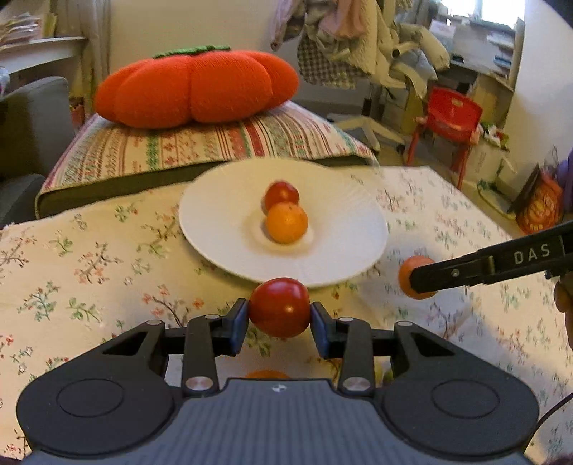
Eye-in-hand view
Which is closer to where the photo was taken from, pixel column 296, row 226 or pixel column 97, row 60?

pixel column 296, row 226

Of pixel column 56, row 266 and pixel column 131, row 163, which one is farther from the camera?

pixel column 131, row 163

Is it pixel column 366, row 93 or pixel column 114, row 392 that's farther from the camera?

pixel column 366, row 93

